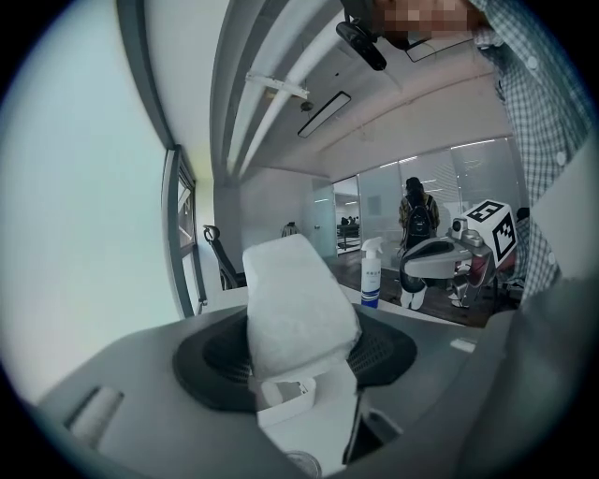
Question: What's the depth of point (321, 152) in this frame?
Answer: 3.870 metres

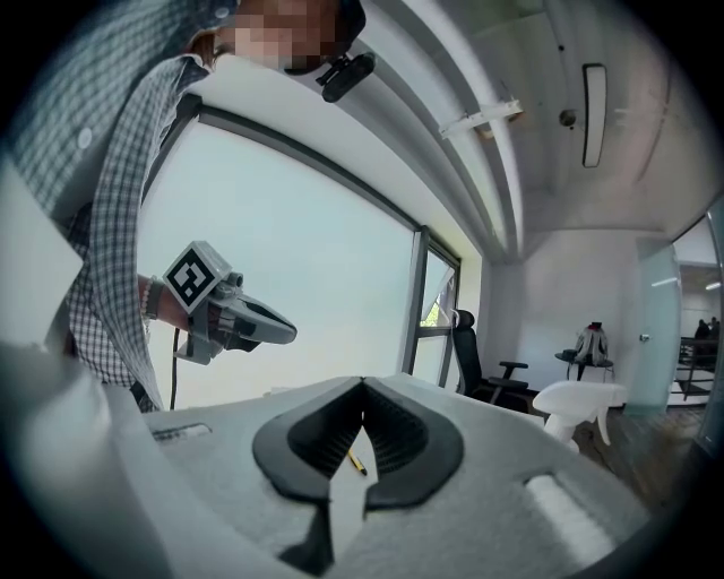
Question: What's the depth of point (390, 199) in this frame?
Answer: 1.061 metres

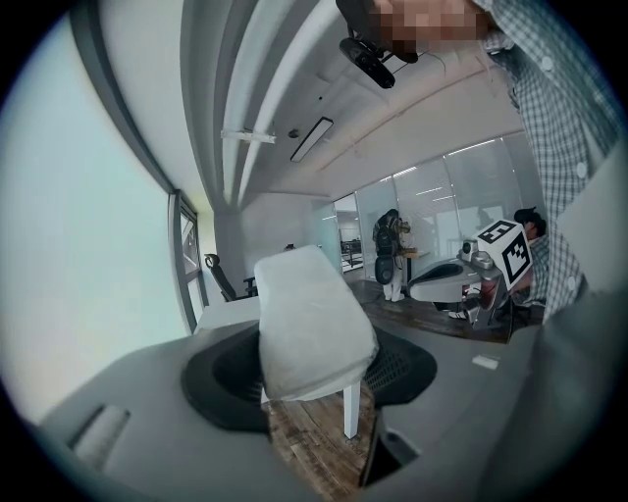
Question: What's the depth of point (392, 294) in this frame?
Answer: 2.117 metres

